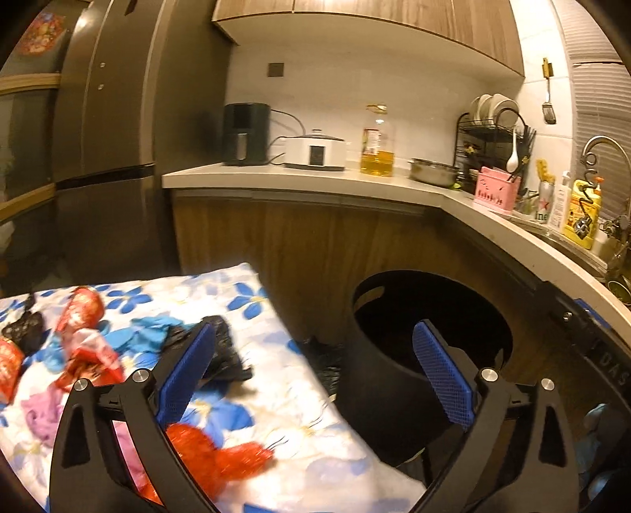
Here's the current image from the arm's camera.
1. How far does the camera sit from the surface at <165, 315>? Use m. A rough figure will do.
0.33
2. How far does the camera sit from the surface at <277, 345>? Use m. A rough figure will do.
0.31
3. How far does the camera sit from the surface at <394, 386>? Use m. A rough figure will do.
0.20
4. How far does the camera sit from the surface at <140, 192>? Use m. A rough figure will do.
0.64
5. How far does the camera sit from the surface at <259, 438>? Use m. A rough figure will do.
0.18
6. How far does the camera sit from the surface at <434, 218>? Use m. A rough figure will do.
0.77
